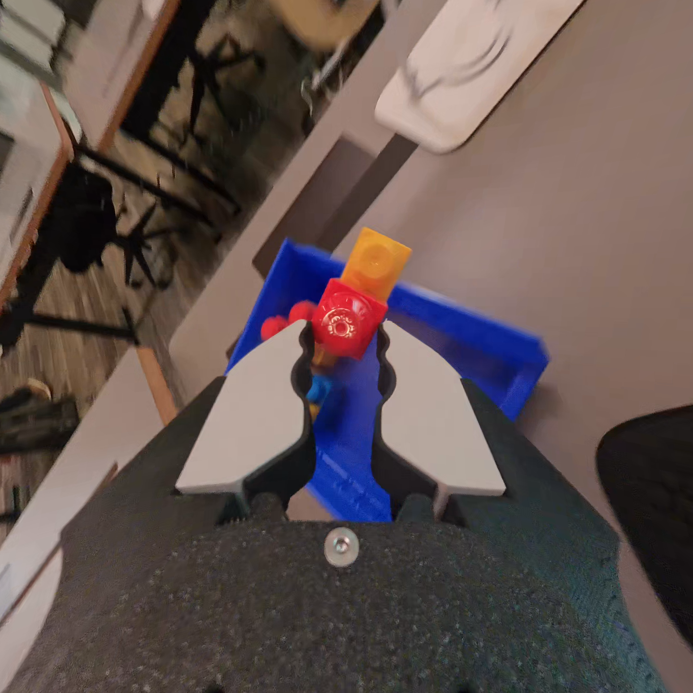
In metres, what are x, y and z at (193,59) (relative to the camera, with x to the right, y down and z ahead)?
(-0.872, -1.636, 1.659)

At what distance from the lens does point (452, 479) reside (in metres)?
0.064

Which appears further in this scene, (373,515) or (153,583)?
(373,515)

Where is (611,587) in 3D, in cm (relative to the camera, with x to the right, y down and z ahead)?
(4.4, 4.0, 4.9)

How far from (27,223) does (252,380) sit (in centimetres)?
172.2

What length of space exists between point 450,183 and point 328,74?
1.630 meters

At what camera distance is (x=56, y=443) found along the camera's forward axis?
2.375 meters

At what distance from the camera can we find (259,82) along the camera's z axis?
1.779m

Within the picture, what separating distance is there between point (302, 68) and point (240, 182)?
68.7 cm

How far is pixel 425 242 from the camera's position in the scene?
14.40 inches

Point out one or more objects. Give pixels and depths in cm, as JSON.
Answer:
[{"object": "yellow-orange block", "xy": [376, 263], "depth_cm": 15.6}, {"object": "red block", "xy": [347, 323], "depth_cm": 12.4}]

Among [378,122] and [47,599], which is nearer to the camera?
[378,122]

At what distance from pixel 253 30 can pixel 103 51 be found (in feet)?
3.709

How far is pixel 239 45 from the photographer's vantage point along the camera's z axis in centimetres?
190.7

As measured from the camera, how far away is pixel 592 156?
0.290m

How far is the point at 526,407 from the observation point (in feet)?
0.947

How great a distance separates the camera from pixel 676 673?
0.711 feet

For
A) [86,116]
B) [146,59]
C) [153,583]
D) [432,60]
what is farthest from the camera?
[86,116]
